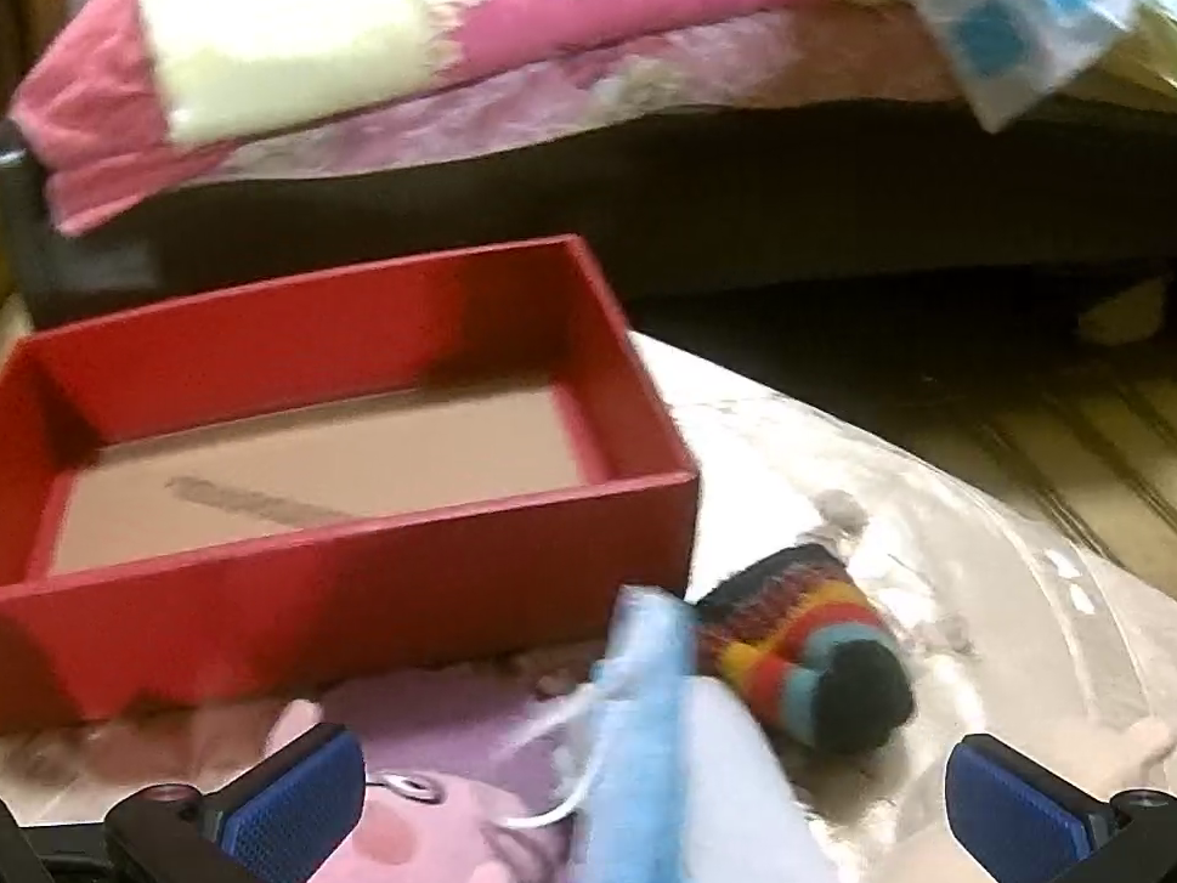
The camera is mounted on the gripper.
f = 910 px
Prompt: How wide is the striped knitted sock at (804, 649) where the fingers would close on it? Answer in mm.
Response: 56 mm wide.

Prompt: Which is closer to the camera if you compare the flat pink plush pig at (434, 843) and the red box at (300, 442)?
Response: Should be the flat pink plush pig.

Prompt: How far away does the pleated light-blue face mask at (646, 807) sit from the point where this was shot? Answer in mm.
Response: Looks like 205 mm.

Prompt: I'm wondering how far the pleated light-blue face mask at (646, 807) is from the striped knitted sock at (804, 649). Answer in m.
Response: That's roughly 0.098 m.

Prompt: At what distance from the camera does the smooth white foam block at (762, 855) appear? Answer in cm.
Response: 24.3 cm.

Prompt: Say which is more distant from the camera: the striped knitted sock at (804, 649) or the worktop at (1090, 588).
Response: That's the worktop.

